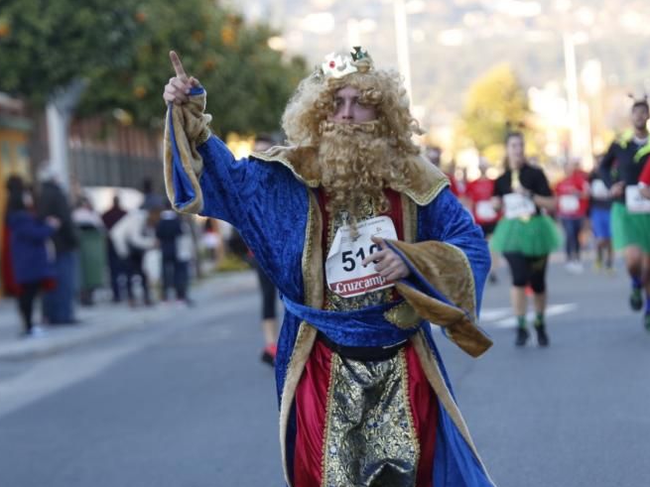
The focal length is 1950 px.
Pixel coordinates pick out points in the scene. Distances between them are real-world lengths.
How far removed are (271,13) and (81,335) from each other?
3354cm

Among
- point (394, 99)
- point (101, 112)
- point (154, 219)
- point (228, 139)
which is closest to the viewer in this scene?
point (394, 99)

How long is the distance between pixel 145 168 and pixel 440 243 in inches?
2335

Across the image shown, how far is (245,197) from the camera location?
6.42 meters

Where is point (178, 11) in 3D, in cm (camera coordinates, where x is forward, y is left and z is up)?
(3983, 299, 472)

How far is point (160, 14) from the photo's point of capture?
3767 cm

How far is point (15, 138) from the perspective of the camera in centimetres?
3079

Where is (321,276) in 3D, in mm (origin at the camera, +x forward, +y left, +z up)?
(6416, 13, -108)

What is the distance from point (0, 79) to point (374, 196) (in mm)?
29256

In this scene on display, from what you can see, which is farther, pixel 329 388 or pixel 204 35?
pixel 204 35

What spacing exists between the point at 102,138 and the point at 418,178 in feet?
125

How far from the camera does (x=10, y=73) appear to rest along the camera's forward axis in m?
34.6

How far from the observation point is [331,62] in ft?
21.2

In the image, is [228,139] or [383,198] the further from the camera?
[228,139]

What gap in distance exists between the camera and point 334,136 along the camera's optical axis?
6346 mm

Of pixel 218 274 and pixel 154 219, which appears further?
pixel 218 274

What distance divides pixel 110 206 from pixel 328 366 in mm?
24448

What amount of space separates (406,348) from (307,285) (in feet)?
1.29

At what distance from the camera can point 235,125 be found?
154ft

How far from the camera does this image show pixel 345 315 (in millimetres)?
6383

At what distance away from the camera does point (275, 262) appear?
254 inches

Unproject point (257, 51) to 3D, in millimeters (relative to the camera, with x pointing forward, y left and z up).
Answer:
(50914, 1755, 5013)

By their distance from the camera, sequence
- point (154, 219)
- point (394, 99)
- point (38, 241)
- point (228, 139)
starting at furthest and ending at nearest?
1. point (228, 139)
2. point (154, 219)
3. point (38, 241)
4. point (394, 99)
